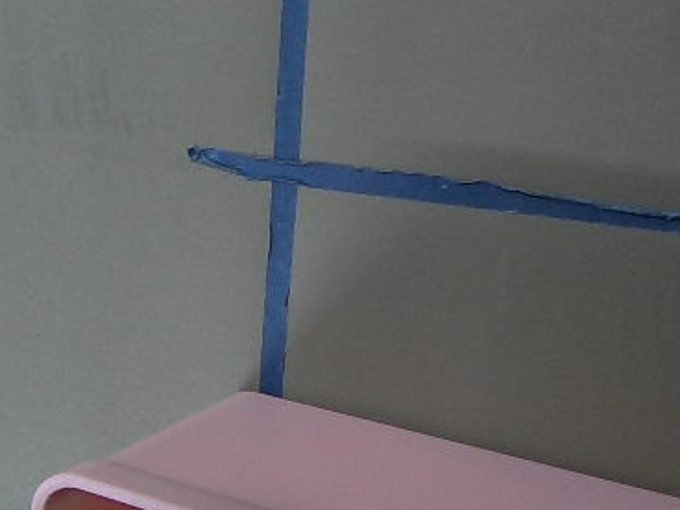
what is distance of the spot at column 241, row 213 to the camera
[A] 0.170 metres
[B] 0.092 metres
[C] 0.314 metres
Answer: C
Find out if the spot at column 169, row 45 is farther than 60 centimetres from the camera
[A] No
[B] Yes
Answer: A
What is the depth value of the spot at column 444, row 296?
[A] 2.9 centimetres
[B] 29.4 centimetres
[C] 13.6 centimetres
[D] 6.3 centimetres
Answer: B
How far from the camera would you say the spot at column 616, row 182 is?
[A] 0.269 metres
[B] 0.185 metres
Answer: A
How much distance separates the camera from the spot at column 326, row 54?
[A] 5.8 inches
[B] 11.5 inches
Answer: B
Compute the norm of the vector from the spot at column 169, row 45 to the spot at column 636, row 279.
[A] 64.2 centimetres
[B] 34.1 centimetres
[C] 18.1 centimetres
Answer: C
